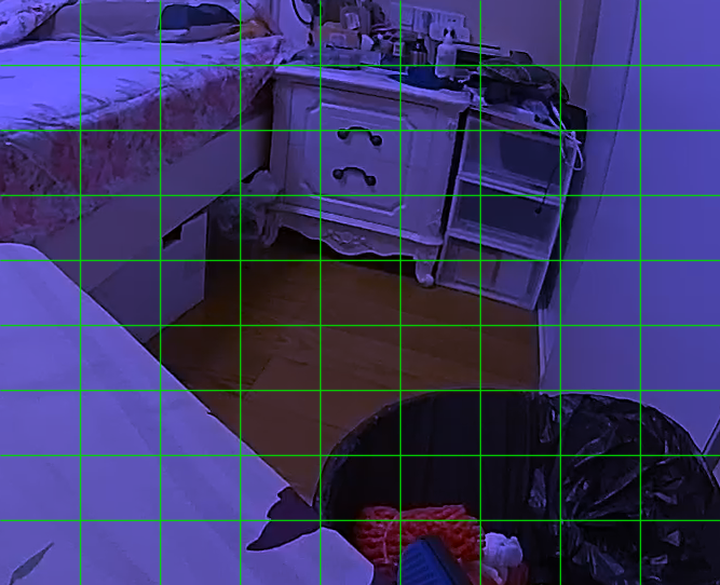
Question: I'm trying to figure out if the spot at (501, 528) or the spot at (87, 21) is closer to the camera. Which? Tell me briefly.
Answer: The nearer one is the spot at (501, 528).

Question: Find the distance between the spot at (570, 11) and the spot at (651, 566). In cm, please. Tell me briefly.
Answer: They're about 193.4 centimeters apart.

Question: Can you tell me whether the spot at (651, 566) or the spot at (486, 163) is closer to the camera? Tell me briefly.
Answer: The closer one is the spot at (651, 566).

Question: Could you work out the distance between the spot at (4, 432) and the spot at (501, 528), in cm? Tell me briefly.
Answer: I'd say 33.5 centimeters.

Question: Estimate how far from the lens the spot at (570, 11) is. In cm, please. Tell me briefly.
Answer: 192.5 centimeters.

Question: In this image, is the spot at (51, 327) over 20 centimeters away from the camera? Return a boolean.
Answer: True

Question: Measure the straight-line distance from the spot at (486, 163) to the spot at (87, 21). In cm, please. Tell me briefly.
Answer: Straight line: 123.7 centimeters.

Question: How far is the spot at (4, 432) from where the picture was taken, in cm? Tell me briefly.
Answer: About 24.5 centimeters from the camera.

